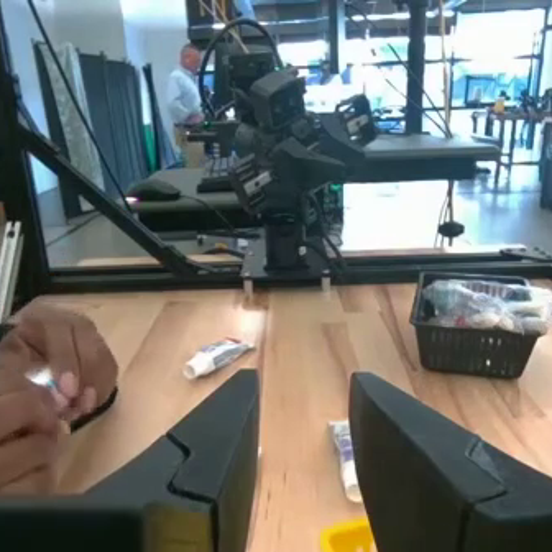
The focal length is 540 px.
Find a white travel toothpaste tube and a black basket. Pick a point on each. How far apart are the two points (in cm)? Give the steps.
White travel toothpaste tube: pixel (222, 352), depth ≈ 53.7 cm
Black basket: pixel (473, 352), depth ≈ 47.4 cm
Offset across the image ≈ 22.8 cm
Depth offset = 53.7 − 47.4 = 6.3 cm
Straight-line distance = √(offset across the image² + depth offset²) = √(22.8² + 6.3²) = 23.7 cm
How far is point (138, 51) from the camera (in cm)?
490.1
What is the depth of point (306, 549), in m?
0.31
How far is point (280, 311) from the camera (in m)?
0.66
